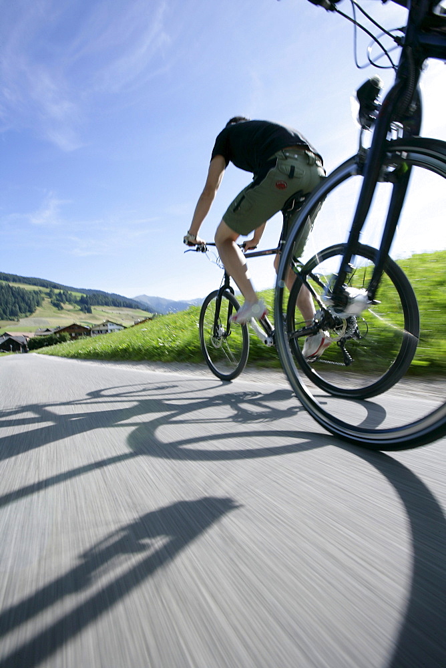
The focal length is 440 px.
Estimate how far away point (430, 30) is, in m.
1.509
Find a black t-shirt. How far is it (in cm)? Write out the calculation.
Location: (255, 143)
Endpoints: (212, 150), (307, 139)
Apparent size = sqrt((307 - 212)^2 + (150 - 139)^2) = 96 px
Real size ≈ 56.8 cm
Depth = focal length * real size / apparent size = 440 * 56.8 / 96 = 260.3 cm
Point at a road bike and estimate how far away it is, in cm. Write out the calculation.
Location: (348, 331)
Endpoints: (200, 317), (414, 345)
Apparent size = sqrt((414 - 200)^2 + (345 - 317)^2) = 216 px
Real size ≈ 105.6 cm
Depth = focal length * real size / apparent size = 440 * 105.6 / 216 = 215.1 cm
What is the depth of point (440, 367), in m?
2.554
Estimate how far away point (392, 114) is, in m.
1.643
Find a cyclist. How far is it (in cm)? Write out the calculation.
Location: (258, 204)
Endpoints: (254, 120), (308, 359)
Apparent size = sqrt((308 - 254)^2 + (359 - 120)^2) = 245 px
Real size ≈ 143.0 cm
Depth = focal length * real size / apparent size = 440 * 143.0 / 245 = 256.8 cm
